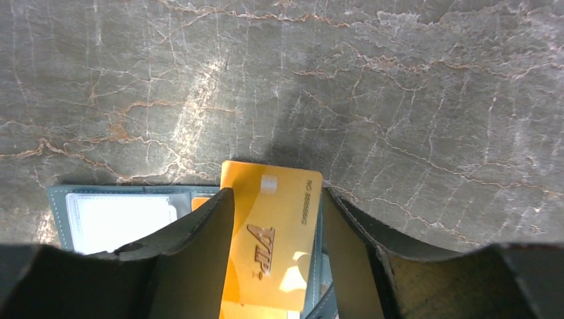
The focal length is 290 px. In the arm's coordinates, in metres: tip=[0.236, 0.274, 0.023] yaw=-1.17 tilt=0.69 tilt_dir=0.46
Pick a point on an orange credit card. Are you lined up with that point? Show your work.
Orange credit card: pixel (277, 192)
Where the gripper would land if lowered straight down: (278, 190)
Error right in the image: about -0.001 m
Error up in the image: about -0.002 m
Image right, in the arm's axes = (cos(yaw), sin(yaw)) = (cos(-1.17), sin(-1.17)) = (0.390, -0.921)
Image up, in the arm's axes = (-sin(yaw), cos(yaw)) = (0.921, 0.390)
Move = error right * image right + error up * image up = -0.001 * (0.390, -0.921) + (-0.002) * (0.921, 0.390) = (-0.002, 0.000) m
Goal = tip + move = (0.236, 0.274) + (-0.002, 0.000) = (0.234, 0.274) m
Distance to move = sqrt((-0.002)^2 + 0.000^2) = 0.002 m
Lined up (within 0.02 m)? 0.002 < 0.02, so yes
